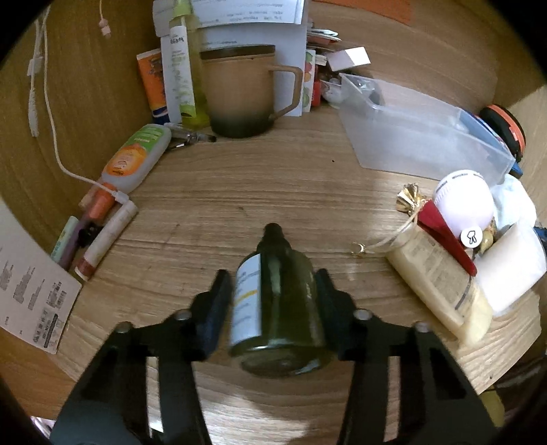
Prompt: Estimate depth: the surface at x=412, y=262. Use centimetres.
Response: 11.1 centimetres or so.

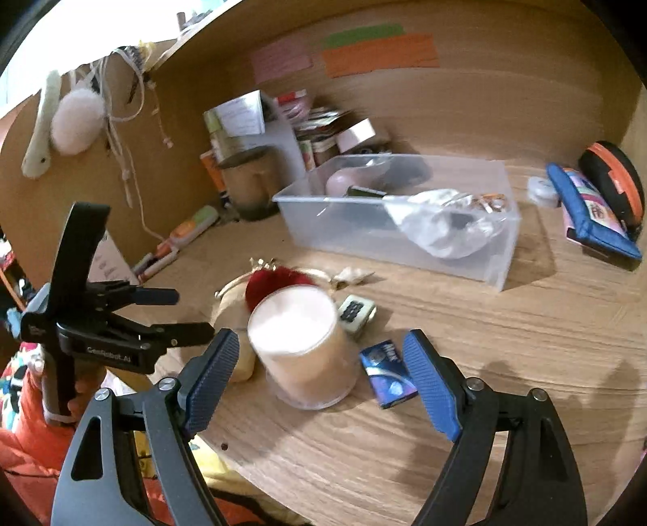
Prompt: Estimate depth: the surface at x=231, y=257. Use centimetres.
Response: 35.1 centimetres or so.

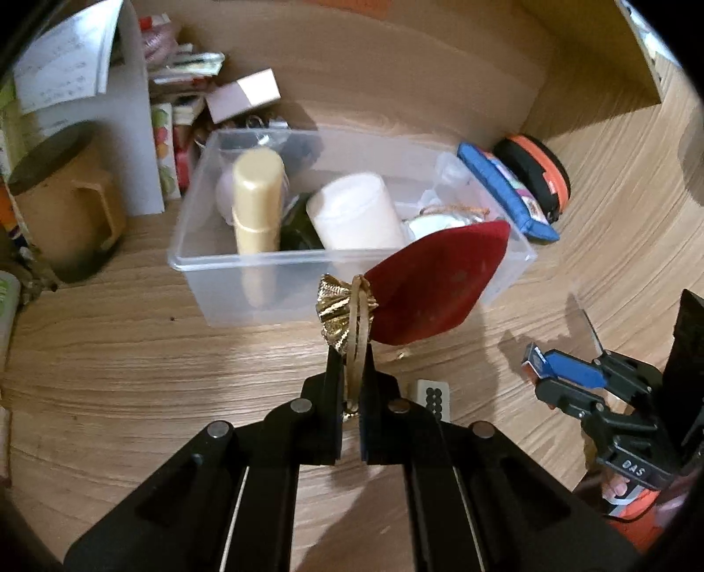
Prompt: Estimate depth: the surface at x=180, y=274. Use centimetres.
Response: 18.5 centimetres or so.

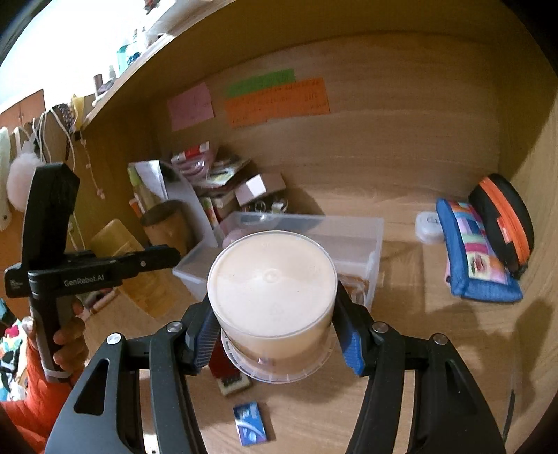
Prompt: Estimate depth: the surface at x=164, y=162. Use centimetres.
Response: 30.7 centimetres or so.

